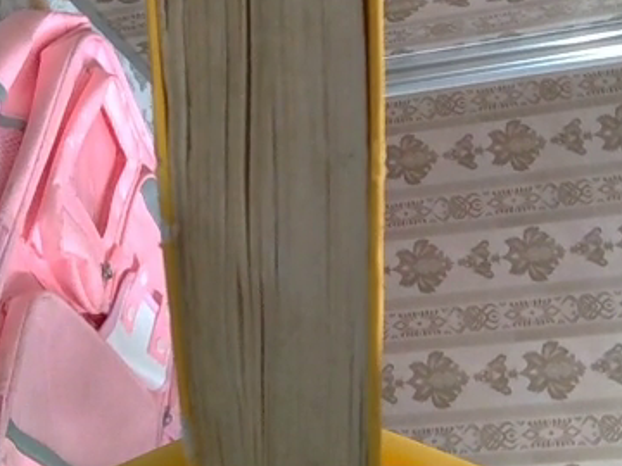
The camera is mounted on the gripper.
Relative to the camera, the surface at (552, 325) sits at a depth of 83.1 cm.
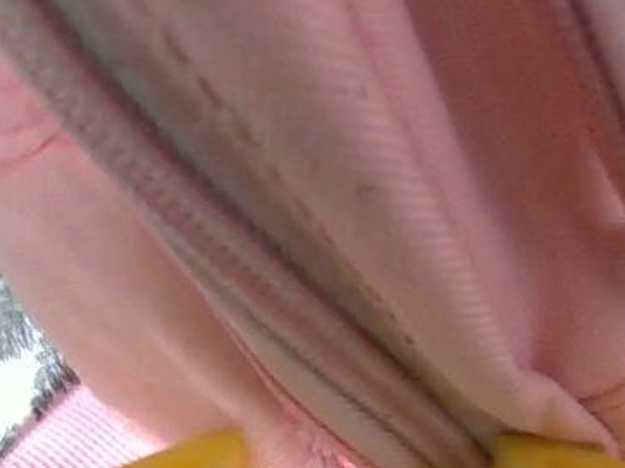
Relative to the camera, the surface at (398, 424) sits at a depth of 8.1 cm.
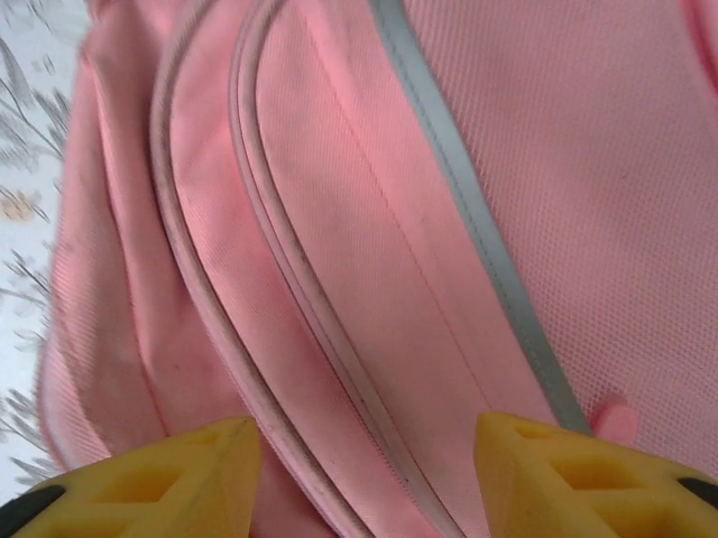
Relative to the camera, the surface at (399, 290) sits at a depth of 12.6 cm.
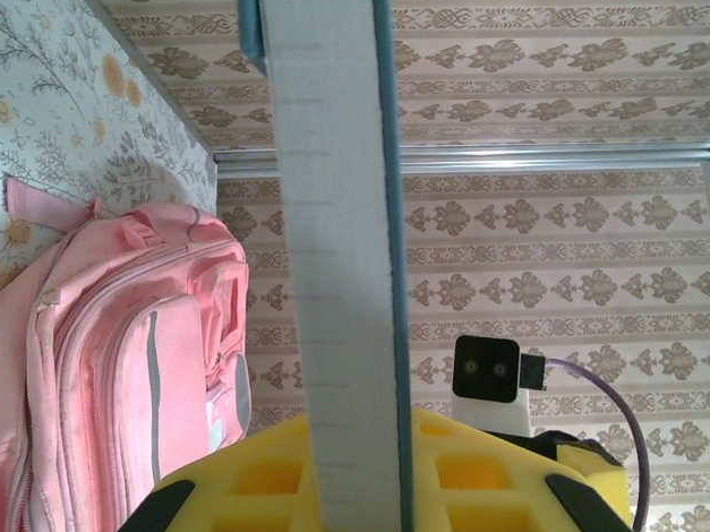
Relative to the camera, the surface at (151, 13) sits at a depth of 47.0 cm.
